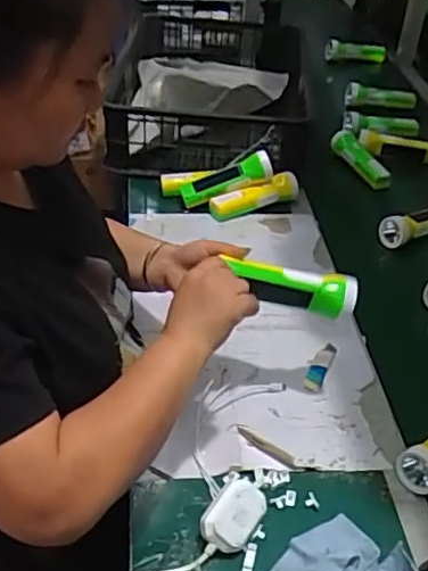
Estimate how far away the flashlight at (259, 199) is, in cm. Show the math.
Edges: (208, 209), (298, 183)
Actual span ≈ 16.9 cm
Span in the image = sqrt((298 - 208)^2 + (209 - 183)^2) = 94 px
Focal length ≈ 660 px
Depth = focal length * actual span / span in the image = 660 * 16.9 / 94 = 118.7 cm
